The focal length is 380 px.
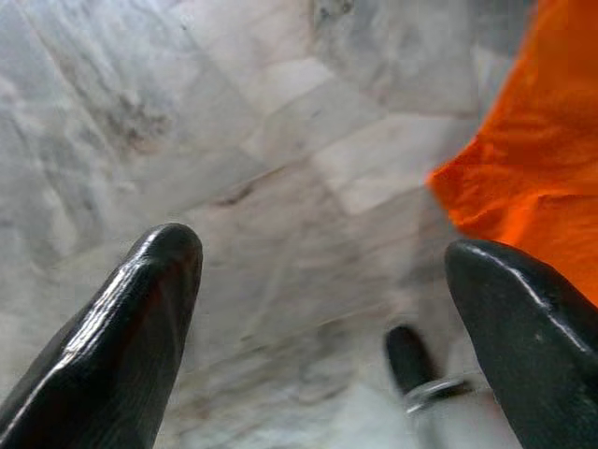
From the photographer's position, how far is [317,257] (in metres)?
0.708

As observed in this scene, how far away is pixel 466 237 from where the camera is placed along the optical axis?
25.44 inches

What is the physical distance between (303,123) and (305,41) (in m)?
0.187

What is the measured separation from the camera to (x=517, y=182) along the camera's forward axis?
605mm

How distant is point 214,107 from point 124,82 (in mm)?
256

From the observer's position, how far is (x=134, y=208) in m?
0.833

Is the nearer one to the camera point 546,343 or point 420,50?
point 546,343

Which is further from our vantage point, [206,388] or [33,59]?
[33,59]

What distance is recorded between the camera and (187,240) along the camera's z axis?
92mm

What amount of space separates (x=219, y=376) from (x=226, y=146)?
1.515 ft

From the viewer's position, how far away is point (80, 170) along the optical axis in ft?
2.907

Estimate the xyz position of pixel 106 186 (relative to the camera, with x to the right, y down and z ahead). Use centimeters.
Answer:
(-44.4, -8.3, 86.1)

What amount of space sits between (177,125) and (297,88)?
0.280 m

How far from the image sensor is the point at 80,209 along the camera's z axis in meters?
0.869

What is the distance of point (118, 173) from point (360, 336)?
0.638 meters

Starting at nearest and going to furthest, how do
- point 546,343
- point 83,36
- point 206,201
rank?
point 546,343 → point 206,201 → point 83,36

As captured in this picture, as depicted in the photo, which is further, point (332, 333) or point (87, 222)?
point (87, 222)

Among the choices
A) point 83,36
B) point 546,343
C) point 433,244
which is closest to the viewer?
point 546,343

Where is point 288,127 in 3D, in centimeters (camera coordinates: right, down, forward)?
(-2.5, -19.5, 77.1)

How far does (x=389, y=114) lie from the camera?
28.54 inches

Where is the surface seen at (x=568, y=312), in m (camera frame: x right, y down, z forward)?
(0.045, 0.015, 0.063)

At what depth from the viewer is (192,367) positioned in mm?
731

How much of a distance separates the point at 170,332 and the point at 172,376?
1.2cm
